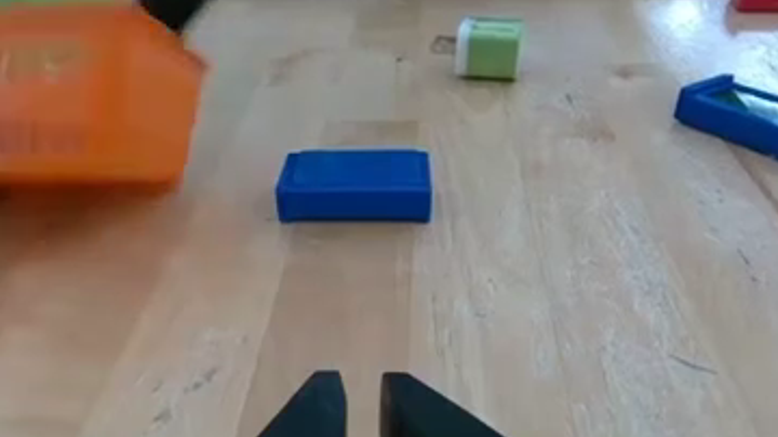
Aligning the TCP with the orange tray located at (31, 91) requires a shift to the left.
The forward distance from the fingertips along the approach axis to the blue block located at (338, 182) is 18 centimetres.
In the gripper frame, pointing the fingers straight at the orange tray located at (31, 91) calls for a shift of 10 centimetres left and 3 centimetres up.
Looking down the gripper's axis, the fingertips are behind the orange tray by 16 centimetres.
